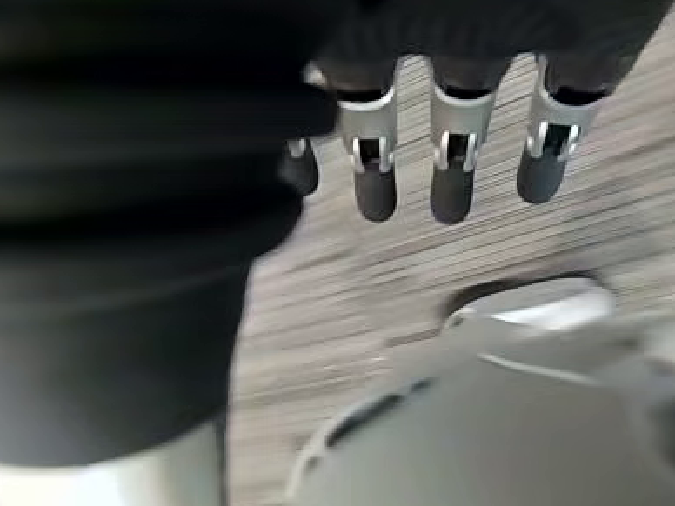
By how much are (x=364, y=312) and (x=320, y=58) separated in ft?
2.201

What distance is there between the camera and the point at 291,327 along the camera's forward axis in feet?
2.676

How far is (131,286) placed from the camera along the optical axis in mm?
64

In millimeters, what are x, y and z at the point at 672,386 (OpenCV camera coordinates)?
(83, 33, 123)

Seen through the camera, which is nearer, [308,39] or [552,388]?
[308,39]

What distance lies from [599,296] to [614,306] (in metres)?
0.039

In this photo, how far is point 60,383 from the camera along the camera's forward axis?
8.3 centimetres

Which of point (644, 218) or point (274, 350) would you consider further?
point (274, 350)

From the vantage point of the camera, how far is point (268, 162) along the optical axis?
6.9cm

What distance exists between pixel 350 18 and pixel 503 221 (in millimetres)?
580

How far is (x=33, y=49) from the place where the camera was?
0.050 meters

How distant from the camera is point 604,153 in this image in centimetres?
54.4

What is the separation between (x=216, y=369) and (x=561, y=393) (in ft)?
0.297

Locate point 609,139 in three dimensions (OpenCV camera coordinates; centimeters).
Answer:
(28.6, -11.9, 53.9)

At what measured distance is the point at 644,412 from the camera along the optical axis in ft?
0.387

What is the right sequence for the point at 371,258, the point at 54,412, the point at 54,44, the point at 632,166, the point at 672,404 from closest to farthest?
the point at 54,44 < the point at 54,412 < the point at 672,404 < the point at 632,166 < the point at 371,258

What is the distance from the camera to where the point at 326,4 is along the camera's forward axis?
6.0 centimetres

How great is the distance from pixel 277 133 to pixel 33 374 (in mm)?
52

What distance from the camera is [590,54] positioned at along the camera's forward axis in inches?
3.31

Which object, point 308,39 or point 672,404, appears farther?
point 672,404

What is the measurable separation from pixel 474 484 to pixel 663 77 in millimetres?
537

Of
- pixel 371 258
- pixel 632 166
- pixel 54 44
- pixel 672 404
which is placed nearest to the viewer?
pixel 54 44

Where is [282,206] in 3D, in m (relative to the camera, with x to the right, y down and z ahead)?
(-0.007, -0.006, 0.072)
